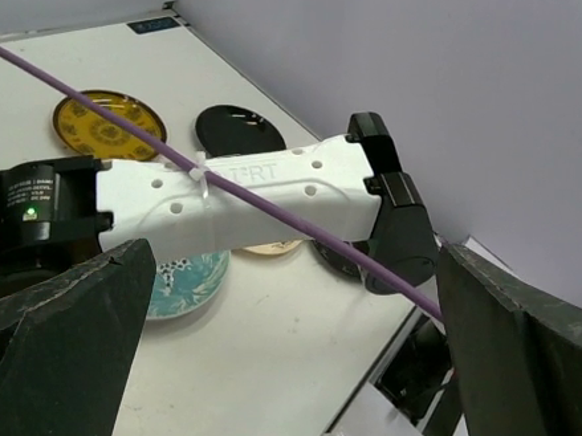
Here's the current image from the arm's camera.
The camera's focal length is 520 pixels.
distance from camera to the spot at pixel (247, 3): 967 mm
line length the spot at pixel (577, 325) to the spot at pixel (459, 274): 43 mm
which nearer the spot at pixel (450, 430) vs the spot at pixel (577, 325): the spot at pixel (577, 325)
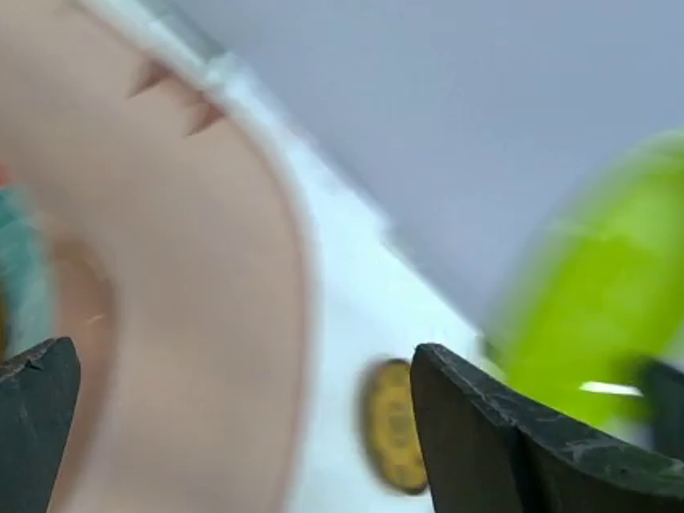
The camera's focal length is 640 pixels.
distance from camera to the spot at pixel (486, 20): 597 mm
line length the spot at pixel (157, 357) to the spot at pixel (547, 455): 389 mm
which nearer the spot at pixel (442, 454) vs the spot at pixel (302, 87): the spot at pixel (442, 454)
